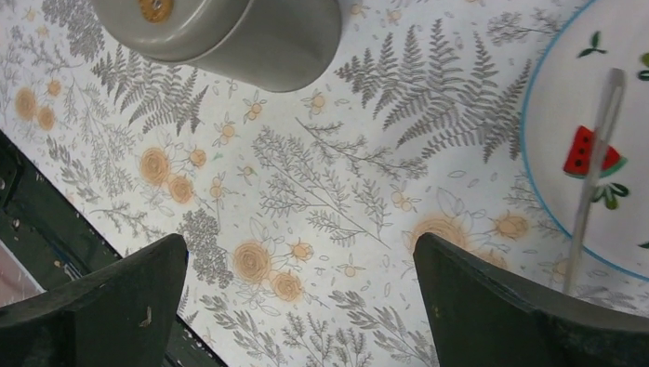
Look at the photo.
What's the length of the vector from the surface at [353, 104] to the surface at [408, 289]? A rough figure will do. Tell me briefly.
Close to 16 cm.
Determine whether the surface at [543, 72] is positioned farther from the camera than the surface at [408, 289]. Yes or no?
no
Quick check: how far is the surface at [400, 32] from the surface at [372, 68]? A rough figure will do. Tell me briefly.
It's about 3 cm.
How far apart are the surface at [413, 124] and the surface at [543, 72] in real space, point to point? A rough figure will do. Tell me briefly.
Close to 9 cm.
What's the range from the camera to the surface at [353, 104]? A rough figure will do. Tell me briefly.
About 34 cm.
